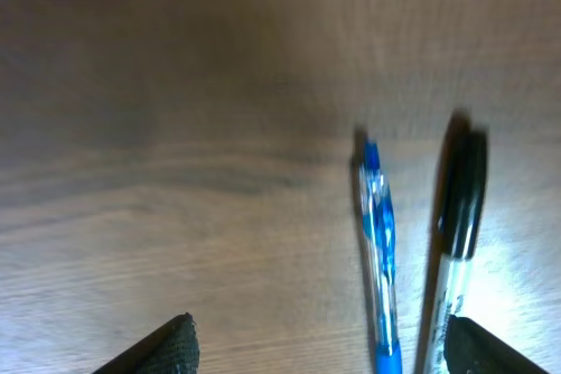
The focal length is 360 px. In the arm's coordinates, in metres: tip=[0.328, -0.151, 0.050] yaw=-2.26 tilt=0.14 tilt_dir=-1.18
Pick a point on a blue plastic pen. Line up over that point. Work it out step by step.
Blue plastic pen: at (377, 212)
Where the gripper would land: (314, 239)
Offset right in the picture ≈ 0.025 m
Offset up in the picture ≈ 0.013 m
Picture right, in the arm's axes = (cos(yaw), sin(yaw)) = (cos(-2.26), sin(-2.26)) = (-0.636, -0.772)
Picture up, in the arm's axes = (-sin(yaw), cos(yaw)) = (0.772, -0.636)
Move = offset right * picture right + offset up * picture up = 0.025 * (-0.636, -0.772) + 0.013 * (0.772, -0.636) = (-0.006, -0.028) m
New position = tip + move = (0.328, -0.151) + (-0.006, -0.028) = (0.322, -0.179) m
Distance to move = sqrt((-0.006)^2 + (-0.028)^2) = 0.029 m
Lined up before moving (within 0.02 m)? 0.029 >= 0.02, so no
